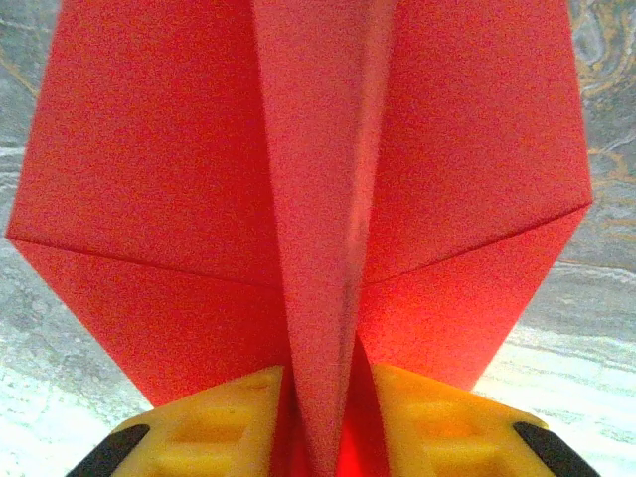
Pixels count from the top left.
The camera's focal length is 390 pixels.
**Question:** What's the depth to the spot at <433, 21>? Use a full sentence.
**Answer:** The camera is separated from the spot at <433, 21> by 0.072 m.

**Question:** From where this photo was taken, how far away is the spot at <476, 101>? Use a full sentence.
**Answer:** The camera sees the spot at <476, 101> at a depth of 0.075 m.

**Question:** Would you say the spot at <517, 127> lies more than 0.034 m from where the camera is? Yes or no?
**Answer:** Yes

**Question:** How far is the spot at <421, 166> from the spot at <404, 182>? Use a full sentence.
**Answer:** The distance of the spot at <421, 166> from the spot at <404, 182> is about 0.005 m.

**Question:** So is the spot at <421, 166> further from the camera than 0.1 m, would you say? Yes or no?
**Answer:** No

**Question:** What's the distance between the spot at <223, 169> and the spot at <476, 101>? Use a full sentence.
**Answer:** In the real scene, the spot at <223, 169> and the spot at <476, 101> are separated by 0.052 m, point to point.

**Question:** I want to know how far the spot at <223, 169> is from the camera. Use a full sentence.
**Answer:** Relative to the camera, the spot at <223, 169> sits at a depth of 0.081 m.

